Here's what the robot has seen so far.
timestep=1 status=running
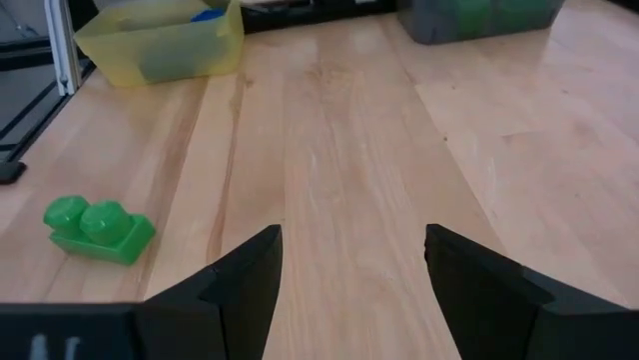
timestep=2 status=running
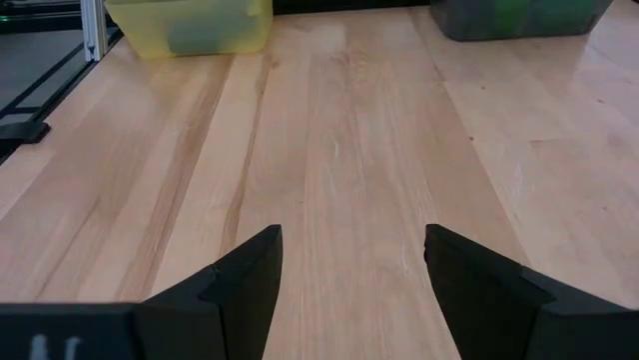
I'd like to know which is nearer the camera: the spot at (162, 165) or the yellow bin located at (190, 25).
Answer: the spot at (162, 165)
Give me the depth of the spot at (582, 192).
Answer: ~22.4 cm
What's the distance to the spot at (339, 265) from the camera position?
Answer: ~19.9 cm
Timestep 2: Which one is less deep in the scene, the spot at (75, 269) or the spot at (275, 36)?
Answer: the spot at (75, 269)
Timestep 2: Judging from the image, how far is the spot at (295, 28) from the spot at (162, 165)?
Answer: ~27.7 cm
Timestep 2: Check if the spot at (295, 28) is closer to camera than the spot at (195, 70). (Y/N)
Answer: N
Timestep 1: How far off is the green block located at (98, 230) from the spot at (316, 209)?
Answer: ~14.4 cm
